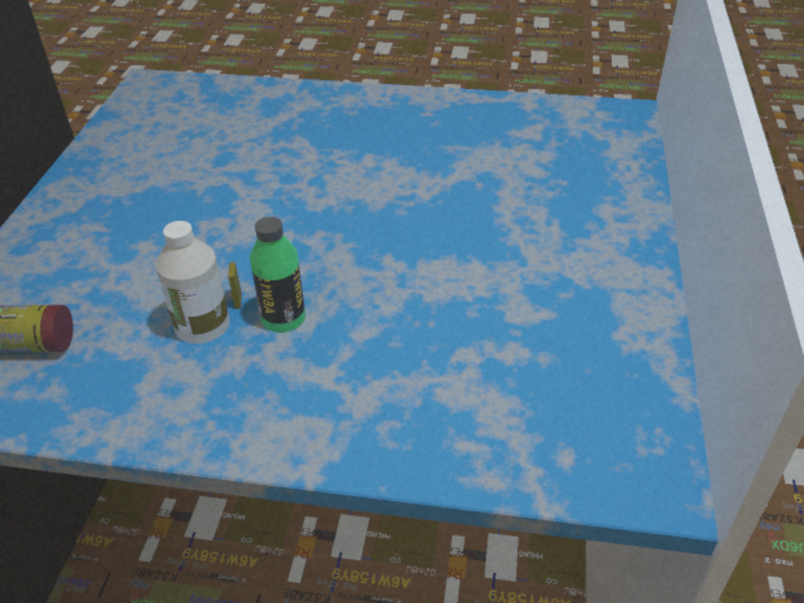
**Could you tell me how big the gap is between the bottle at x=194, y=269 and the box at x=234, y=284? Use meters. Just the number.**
0.011

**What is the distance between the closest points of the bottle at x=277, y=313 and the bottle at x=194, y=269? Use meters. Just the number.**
0.038

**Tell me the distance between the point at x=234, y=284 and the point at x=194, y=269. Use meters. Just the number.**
0.087

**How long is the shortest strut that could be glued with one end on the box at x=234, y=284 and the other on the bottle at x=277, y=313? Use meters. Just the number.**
0.029

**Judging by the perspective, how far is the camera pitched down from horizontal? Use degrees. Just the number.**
43

